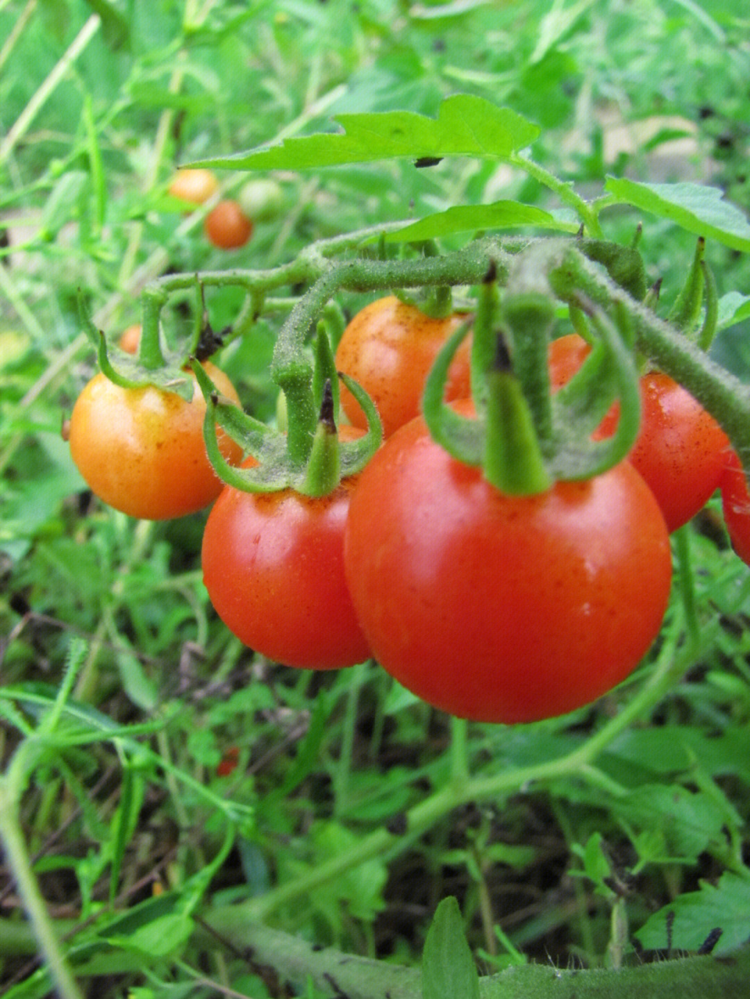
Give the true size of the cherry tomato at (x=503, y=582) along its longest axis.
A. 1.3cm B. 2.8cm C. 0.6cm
B.
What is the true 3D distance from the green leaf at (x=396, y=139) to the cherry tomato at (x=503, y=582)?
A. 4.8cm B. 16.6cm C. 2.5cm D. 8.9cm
A.
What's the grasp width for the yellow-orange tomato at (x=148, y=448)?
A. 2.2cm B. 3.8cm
A.
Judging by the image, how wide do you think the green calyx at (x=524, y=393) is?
1.8cm.
